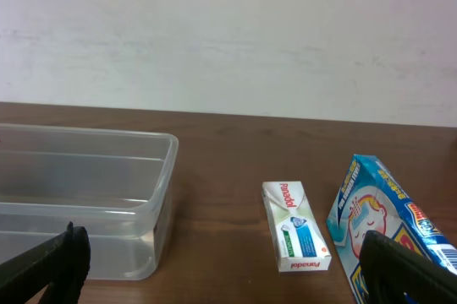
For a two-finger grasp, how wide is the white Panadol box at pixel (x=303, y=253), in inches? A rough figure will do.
Approximately 2 inches

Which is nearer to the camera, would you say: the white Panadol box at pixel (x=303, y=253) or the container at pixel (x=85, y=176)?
The white Panadol box

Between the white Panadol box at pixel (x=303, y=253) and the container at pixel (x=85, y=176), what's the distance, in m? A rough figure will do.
Approximately 0.27 meters

